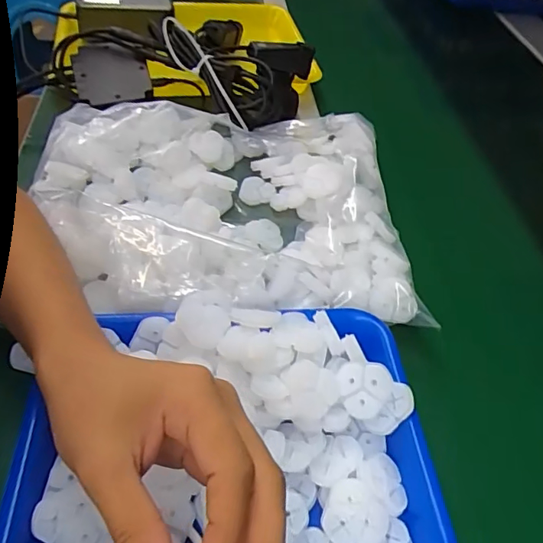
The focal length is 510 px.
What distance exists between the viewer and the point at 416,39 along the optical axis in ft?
3.600

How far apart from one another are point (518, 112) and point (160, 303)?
1.085 meters

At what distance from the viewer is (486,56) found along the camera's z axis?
1011 millimetres

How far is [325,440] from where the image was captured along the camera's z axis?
326 mm

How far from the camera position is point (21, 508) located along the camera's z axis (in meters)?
0.281

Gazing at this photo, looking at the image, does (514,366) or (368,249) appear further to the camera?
(514,366)

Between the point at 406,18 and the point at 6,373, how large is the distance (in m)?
1.117

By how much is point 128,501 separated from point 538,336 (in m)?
0.591

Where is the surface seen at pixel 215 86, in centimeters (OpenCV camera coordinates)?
(-6.2, -20.5, 56.2)

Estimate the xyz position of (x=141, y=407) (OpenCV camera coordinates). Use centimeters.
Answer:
(-5.5, 5.7, 21.4)

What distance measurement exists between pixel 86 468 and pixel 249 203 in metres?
0.351

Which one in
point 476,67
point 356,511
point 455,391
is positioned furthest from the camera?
point 476,67

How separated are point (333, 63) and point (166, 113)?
0.993 m

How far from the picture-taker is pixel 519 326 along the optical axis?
2.171 feet

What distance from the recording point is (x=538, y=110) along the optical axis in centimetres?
113.4

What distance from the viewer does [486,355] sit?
684 millimetres

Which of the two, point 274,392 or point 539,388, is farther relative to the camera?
point 539,388

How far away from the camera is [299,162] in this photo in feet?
1.676

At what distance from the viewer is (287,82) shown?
622 millimetres

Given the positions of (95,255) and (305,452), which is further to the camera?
(95,255)

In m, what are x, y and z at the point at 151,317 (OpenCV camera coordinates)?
(-0.087, 0.034, 0.368)

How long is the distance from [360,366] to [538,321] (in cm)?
41.9

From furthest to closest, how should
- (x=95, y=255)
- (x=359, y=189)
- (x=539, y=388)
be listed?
(x=539, y=388), (x=359, y=189), (x=95, y=255)
